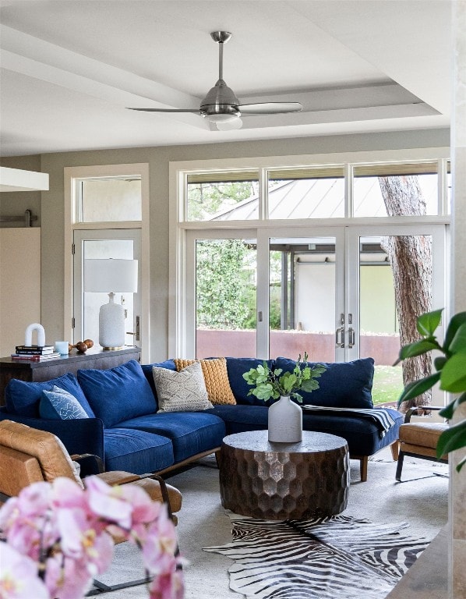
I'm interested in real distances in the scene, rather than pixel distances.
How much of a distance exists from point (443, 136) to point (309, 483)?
3.88 meters

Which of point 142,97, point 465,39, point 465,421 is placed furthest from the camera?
point 142,97

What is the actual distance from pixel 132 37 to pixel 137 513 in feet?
15.5

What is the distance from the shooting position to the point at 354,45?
4.11 metres

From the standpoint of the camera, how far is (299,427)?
468cm

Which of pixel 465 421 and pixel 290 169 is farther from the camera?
pixel 290 169

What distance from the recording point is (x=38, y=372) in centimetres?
555

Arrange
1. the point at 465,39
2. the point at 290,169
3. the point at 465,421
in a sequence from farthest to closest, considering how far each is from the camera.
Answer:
the point at 290,169, the point at 465,39, the point at 465,421

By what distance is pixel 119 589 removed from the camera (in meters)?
3.36

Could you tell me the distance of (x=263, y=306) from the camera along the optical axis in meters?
7.63

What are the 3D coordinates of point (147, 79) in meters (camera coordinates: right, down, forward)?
(-0.71, -1.82, 6.07)

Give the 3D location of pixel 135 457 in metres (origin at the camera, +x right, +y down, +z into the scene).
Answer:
(-0.60, 0.98, 4.56)

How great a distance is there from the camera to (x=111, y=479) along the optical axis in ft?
12.0

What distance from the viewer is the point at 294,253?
7504 mm

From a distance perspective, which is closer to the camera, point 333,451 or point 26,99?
point 333,451

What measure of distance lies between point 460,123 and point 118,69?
4.58 m

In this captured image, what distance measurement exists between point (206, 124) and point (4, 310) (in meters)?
3.54

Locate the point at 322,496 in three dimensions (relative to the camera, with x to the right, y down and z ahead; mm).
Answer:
(527, 1162, 4328)

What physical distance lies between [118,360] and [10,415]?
6.47 feet

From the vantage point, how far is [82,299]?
8344mm

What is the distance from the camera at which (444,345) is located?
3.17 feet

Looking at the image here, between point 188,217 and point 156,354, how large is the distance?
1.53m

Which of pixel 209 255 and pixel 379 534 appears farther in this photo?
pixel 209 255
